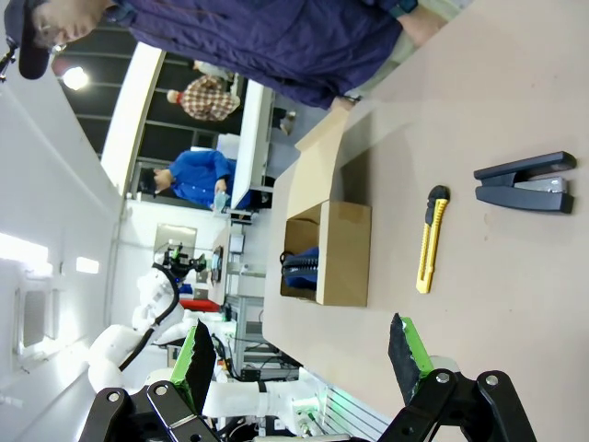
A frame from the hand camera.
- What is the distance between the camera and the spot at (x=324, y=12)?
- approx. 1.9 ft
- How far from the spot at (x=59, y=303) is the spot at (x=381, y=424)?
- approx. 11.7 ft
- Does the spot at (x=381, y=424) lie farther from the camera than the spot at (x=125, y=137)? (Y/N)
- N
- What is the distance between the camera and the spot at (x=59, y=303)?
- approx. 9.6 ft
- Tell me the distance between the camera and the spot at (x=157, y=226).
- approx. 19.9 ft
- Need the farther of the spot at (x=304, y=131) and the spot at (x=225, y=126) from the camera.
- the spot at (x=225, y=126)
